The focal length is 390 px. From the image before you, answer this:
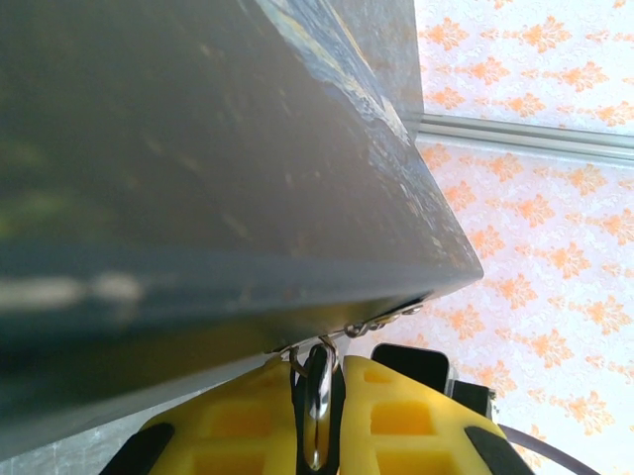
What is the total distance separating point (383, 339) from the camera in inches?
25.84

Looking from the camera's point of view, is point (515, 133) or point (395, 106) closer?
point (395, 106)

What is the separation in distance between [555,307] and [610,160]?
10.17 inches

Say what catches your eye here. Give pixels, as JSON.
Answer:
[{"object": "box", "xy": [198, 147]}]

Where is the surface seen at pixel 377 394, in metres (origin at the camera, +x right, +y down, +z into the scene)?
(0.013, 0.030, 0.074)

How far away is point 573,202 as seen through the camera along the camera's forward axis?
63.2cm

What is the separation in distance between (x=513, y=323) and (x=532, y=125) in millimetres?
338

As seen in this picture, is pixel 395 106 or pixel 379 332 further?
pixel 379 332

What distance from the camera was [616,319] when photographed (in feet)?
1.850

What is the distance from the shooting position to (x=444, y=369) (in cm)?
19.6

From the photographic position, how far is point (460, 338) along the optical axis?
0.622 m

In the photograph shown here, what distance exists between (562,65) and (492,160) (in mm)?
193

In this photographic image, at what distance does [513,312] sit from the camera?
0.611m

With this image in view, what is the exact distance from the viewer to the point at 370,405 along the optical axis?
70 millimetres

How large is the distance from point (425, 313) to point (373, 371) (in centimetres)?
60.2

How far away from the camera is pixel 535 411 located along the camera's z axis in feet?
1.840

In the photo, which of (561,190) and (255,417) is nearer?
(255,417)

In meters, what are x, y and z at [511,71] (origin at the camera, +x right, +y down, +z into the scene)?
(0.296, -0.247, 0.573)
